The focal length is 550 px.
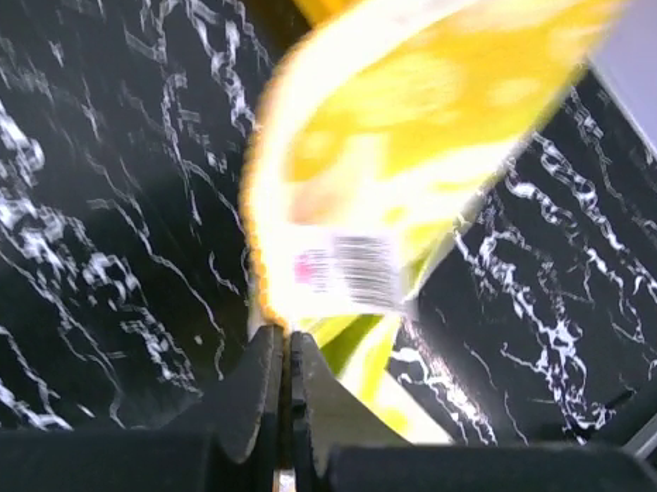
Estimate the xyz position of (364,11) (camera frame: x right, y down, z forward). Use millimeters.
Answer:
(9, -63, 150)

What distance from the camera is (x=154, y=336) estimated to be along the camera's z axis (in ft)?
1.446

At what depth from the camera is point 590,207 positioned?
604mm

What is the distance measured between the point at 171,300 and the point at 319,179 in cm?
32.8

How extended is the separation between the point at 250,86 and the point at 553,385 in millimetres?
409

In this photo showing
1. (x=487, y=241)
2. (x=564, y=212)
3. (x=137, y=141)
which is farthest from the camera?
(x=564, y=212)

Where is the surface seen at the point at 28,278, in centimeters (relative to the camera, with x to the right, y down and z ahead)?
(-24.0, 2.6, 42.3)

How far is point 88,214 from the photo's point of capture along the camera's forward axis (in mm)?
450

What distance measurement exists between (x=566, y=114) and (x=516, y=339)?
262 millimetres

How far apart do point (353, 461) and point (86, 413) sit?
43.7 cm

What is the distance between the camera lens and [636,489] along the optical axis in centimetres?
3.3

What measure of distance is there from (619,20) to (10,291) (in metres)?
0.717

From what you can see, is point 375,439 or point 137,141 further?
point 137,141

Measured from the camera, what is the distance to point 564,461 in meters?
0.034

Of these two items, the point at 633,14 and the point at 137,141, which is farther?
the point at 633,14

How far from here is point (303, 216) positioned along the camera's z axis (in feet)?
0.509

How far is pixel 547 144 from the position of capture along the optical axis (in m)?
0.608

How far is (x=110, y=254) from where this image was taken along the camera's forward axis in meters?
0.447

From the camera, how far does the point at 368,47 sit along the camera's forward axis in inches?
6.07

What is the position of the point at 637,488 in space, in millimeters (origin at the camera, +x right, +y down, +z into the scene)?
(19, 15, 33)

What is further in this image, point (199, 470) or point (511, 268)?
point (511, 268)

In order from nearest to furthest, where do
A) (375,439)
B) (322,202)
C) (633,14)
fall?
1. (375,439)
2. (322,202)
3. (633,14)

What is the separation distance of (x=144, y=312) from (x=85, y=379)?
0.229ft
